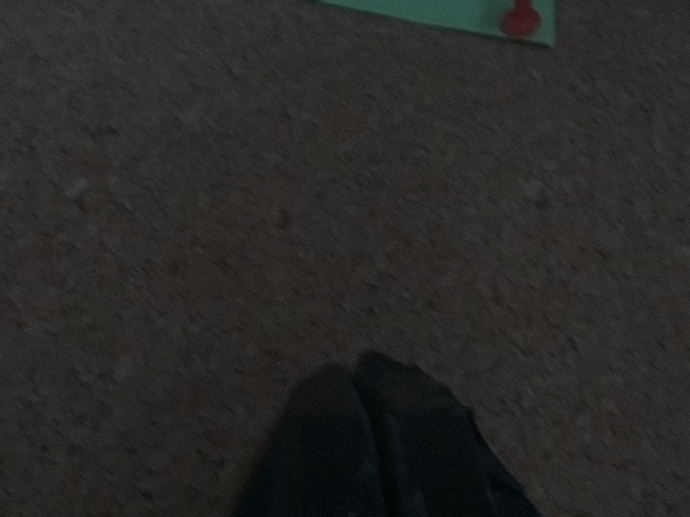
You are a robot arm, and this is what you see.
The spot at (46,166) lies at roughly 13cm from the camera.
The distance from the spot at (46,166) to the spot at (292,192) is 4cm.
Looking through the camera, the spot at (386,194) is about 13cm away.
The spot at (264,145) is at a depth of 13cm.
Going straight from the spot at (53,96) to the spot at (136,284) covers 5cm.
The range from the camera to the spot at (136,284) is 11cm.
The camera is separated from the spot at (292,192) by 13cm.
